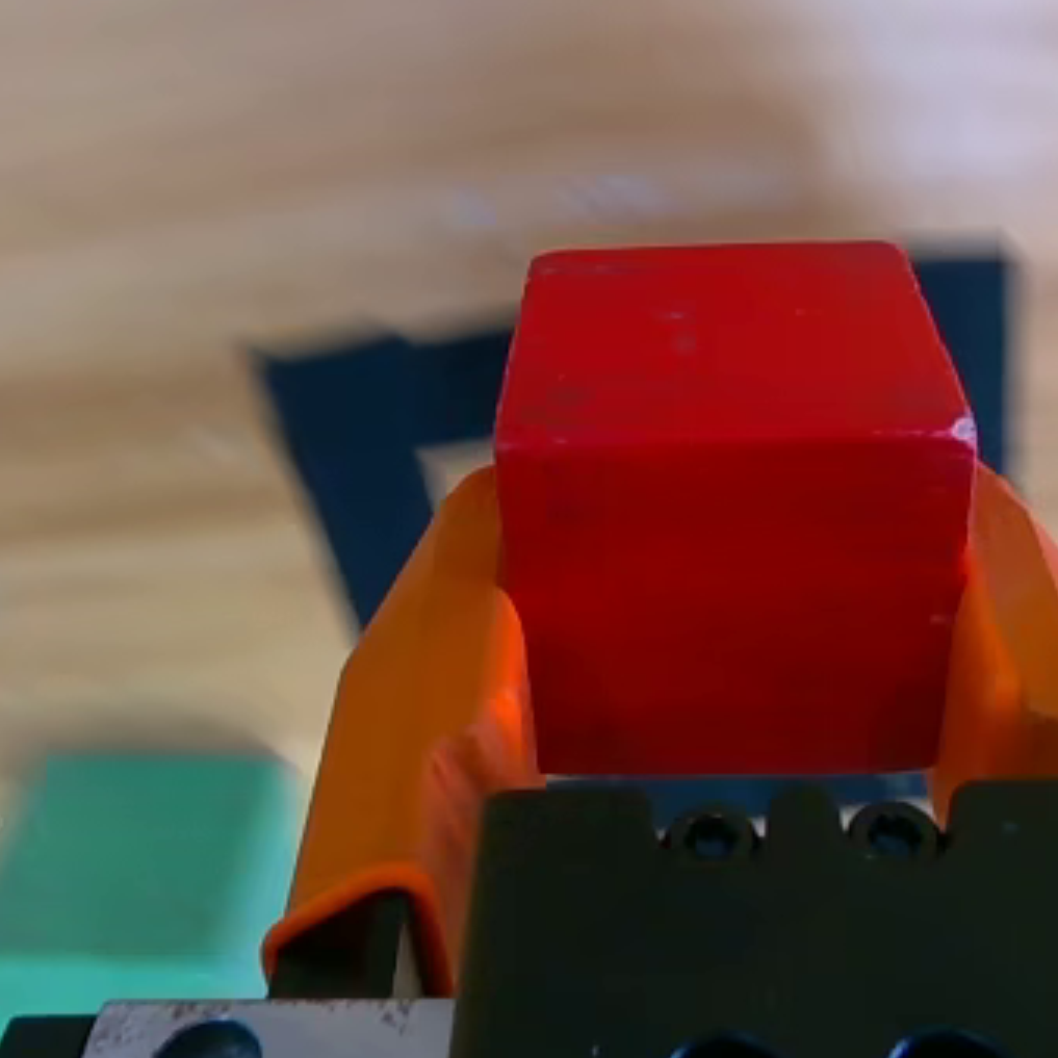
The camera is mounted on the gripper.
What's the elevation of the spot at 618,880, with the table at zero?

0.100 meters

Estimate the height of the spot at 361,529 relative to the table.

0.000 meters

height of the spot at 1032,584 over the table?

0.063 meters

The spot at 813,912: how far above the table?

0.102 meters

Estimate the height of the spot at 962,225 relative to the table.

0.000 meters

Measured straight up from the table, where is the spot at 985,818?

0.096 meters

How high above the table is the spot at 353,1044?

0.104 meters

